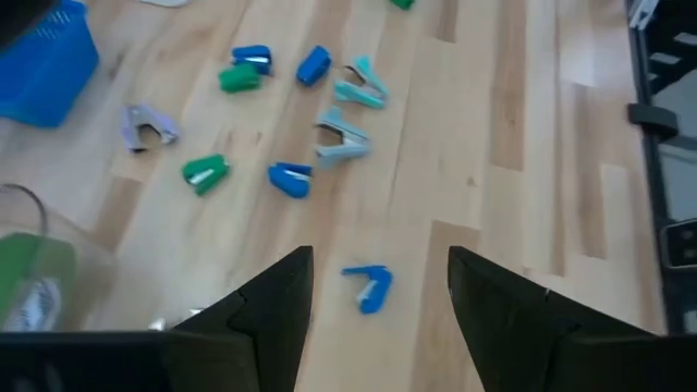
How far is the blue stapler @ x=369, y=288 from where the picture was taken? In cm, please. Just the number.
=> 29.4
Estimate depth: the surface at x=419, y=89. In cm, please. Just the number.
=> 38.9
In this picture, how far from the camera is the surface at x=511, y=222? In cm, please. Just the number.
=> 34.6
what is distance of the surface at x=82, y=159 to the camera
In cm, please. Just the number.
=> 31.7
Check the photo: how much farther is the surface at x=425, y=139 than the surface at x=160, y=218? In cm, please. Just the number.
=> 6.1
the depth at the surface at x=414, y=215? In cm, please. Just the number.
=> 33.7
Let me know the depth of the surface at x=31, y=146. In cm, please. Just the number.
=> 31.6
